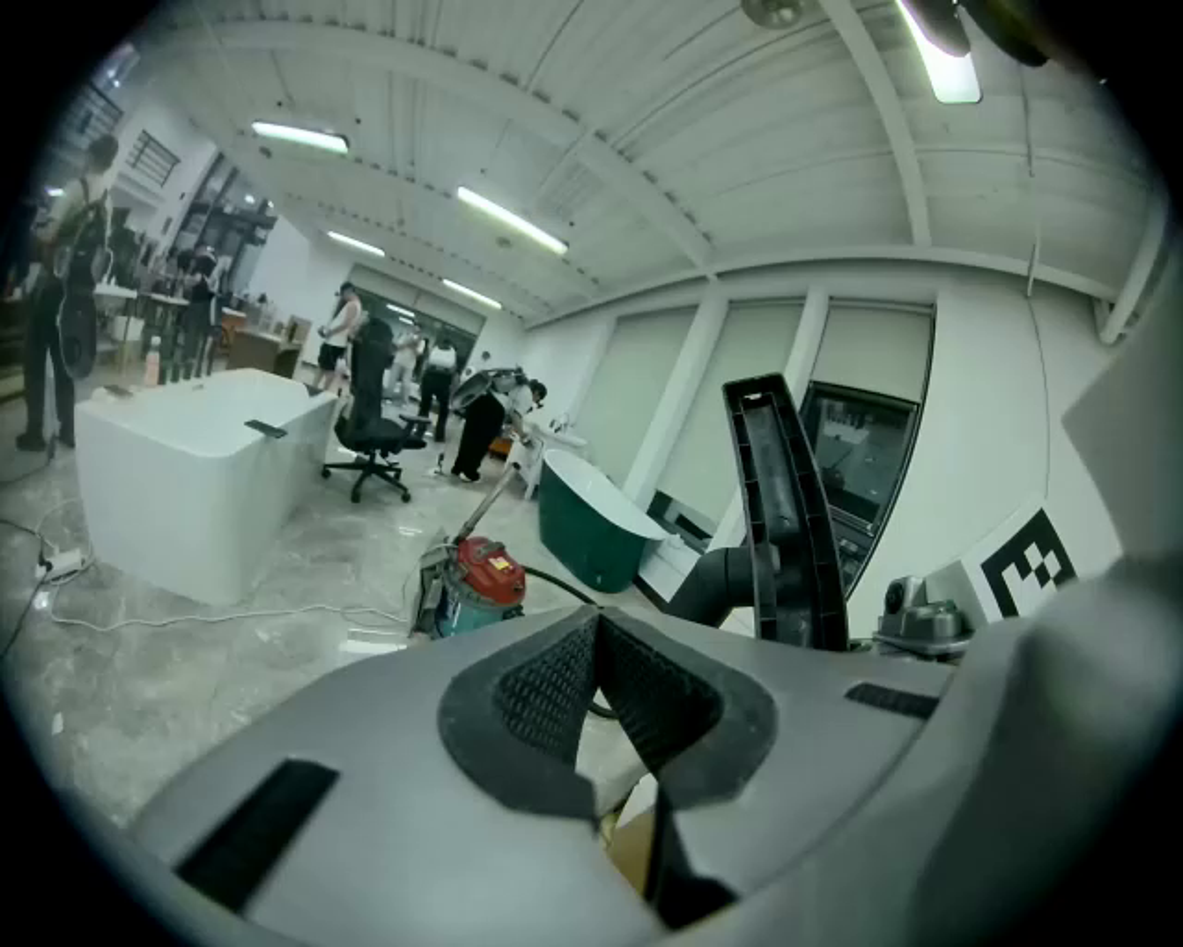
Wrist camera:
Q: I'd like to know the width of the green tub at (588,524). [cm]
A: Somewhere near 96.1cm.
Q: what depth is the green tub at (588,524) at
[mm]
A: The depth is 1802mm.
